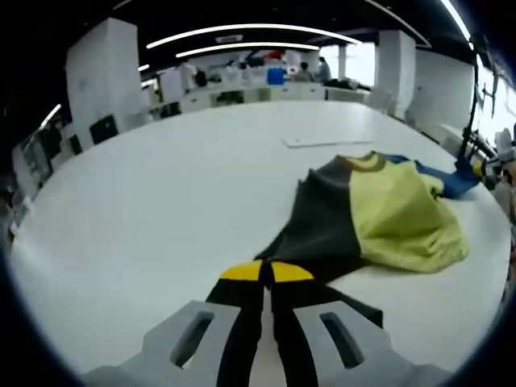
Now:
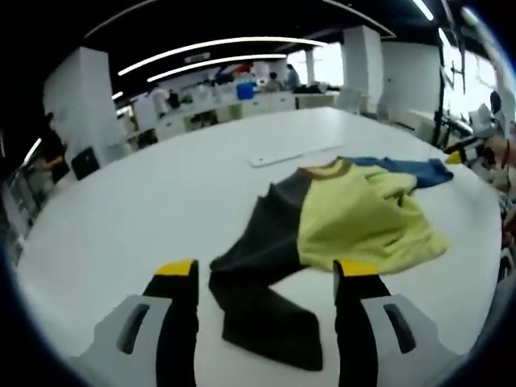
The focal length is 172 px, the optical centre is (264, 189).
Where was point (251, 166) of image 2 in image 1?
[287, 146]
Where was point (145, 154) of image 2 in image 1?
[170, 125]
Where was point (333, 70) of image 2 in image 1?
[365, 69]
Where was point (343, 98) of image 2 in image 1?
[373, 98]
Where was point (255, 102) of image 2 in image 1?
[285, 89]
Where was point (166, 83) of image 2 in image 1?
[195, 60]
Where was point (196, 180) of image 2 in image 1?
[226, 153]
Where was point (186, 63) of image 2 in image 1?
[217, 43]
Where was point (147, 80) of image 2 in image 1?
[176, 55]
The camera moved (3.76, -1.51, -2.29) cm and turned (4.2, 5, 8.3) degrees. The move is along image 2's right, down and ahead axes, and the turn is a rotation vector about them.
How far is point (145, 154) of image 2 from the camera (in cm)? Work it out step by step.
In image 1: (170, 125)
Lens distortion: too large to triangulate
Estimated depth ≈ 66.6 cm
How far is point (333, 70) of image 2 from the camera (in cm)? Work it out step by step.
In image 1: (365, 69)
Lens distortion: too large to triangulate
Estimated depth ≈ 400.2 cm
